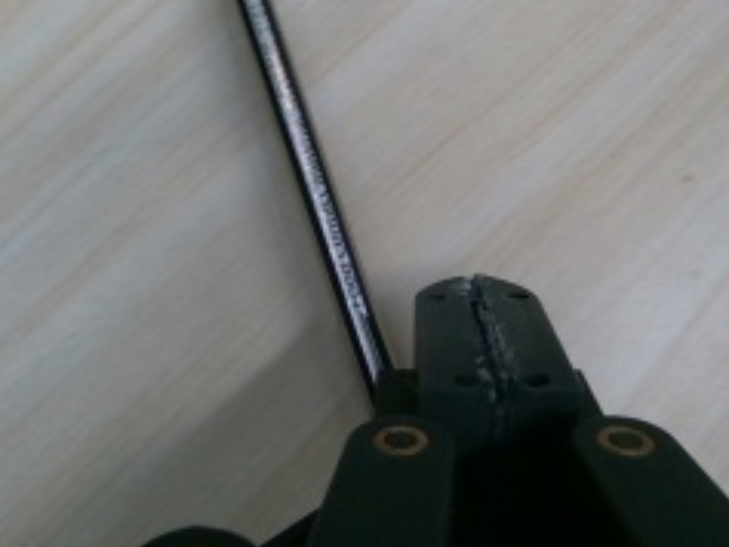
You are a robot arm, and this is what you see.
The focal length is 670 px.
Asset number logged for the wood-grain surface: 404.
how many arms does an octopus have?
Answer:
An octopus has eight arms.
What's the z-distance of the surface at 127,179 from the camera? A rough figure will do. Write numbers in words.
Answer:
twelve centimetres
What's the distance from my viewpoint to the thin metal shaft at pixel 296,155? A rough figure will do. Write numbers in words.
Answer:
twelve centimetres
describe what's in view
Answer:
A thin, shiny black rod with pale lettering lies on a light wood-grain surface, with a dark robot gripper with closed jaws at the lower right.
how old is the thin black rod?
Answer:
I can't tell the rod's age from a photo.
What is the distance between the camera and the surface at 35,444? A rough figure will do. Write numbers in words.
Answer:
eleven centimetres
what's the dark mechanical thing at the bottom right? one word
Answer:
Gripper
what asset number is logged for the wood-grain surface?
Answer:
404
